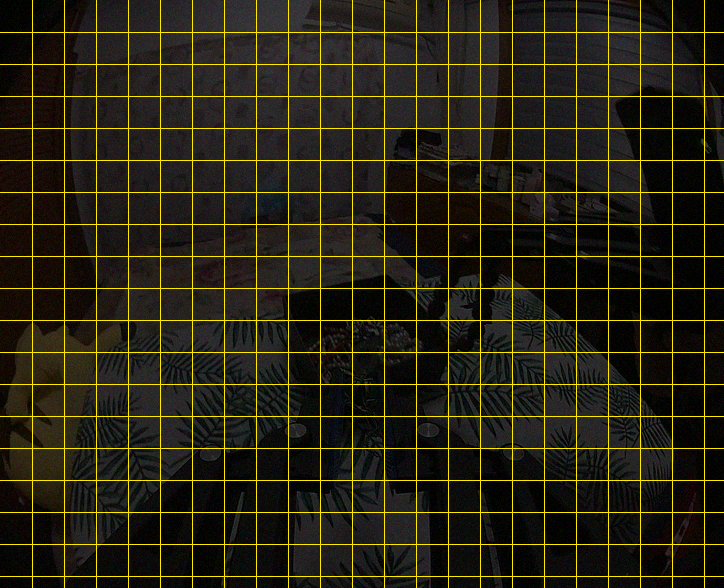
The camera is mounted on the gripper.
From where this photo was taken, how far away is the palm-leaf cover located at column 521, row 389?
~266 mm

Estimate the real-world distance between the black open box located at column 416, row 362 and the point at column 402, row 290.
~101 mm

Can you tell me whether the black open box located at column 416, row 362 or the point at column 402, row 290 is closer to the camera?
the black open box located at column 416, row 362

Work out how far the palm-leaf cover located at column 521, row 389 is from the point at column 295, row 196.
~2031 mm

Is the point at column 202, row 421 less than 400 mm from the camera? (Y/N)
Y

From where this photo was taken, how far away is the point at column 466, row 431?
~227 mm

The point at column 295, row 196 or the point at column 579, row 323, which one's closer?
the point at column 579, row 323

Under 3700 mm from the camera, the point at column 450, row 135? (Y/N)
Y

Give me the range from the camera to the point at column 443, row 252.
~1781 mm

